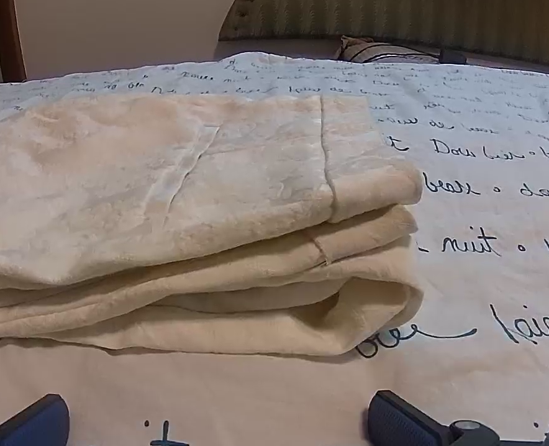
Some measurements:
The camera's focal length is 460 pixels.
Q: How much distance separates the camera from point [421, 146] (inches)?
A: Approximately 13.0in.
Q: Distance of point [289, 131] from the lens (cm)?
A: Approximately 24.3cm.
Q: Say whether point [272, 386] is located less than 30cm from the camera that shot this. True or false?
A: True.
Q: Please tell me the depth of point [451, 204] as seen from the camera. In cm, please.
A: Approximately 24.9cm.
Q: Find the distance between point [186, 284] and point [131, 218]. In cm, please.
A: Approximately 5.3cm.
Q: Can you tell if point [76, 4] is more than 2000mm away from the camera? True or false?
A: False.
